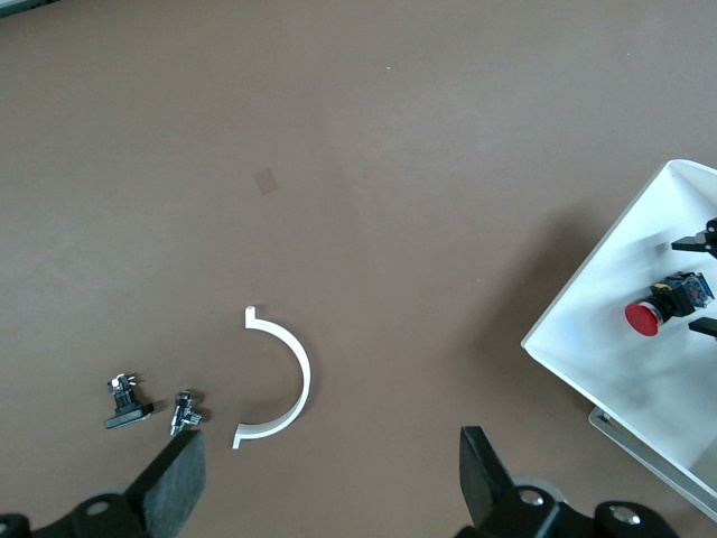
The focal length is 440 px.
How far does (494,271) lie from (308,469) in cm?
38.4

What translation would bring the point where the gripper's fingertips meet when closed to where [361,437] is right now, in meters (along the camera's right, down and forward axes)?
(0.009, 0.171, 0.453)

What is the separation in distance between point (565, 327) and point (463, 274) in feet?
0.545

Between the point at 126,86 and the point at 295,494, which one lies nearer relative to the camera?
the point at 126,86

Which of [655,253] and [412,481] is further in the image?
[412,481]

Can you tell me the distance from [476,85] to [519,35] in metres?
0.087

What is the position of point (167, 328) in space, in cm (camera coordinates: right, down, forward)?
(-26.2, 7.4, 58.2)

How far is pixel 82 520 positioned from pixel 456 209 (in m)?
0.548

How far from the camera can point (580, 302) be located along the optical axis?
465 mm

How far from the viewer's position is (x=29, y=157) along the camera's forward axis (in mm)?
546

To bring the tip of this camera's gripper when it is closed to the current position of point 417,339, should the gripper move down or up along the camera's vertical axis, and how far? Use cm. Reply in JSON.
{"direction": "down", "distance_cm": 2.9}

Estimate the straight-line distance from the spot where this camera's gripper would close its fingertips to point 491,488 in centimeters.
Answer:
6.7

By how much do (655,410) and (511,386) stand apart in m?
0.179

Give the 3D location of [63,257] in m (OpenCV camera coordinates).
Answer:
(-0.390, -0.022, 0.563)

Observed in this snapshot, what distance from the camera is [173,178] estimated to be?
0.561 meters

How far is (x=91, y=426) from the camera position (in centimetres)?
58.9

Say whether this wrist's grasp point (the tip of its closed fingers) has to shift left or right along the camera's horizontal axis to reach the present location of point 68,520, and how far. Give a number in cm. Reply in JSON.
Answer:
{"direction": "left", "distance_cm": 5.8}

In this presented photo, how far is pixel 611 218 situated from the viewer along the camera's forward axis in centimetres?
60.6

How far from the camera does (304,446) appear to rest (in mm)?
613

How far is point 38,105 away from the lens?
540 millimetres

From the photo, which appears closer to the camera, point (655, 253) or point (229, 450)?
point (655, 253)

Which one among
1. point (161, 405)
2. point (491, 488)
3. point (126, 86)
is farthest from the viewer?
point (161, 405)

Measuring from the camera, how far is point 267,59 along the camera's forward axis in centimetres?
55.2

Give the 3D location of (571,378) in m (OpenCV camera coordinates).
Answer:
(0.229, 0.114, 0.471)

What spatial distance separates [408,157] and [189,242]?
0.310 metres

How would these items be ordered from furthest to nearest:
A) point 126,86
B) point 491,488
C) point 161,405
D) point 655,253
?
point 161,405 > point 126,86 > point 655,253 > point 491,488

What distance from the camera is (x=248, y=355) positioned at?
593 millimetres
